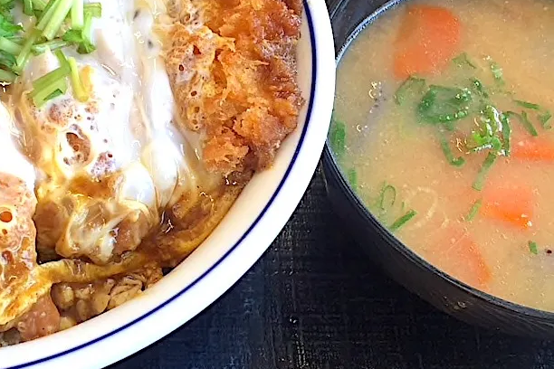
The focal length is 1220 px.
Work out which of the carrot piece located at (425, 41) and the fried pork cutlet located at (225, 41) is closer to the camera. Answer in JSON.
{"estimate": "fried pork cutlet"}
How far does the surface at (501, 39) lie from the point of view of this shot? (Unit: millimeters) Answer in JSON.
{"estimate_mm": 377}
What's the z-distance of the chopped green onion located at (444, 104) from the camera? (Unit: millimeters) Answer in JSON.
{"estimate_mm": 362}
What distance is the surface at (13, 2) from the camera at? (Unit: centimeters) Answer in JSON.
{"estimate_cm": 31.6}
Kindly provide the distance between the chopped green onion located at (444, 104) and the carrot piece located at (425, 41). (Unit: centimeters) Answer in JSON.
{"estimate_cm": 2.3}
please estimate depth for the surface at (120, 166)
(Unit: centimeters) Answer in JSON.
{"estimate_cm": 30.9}
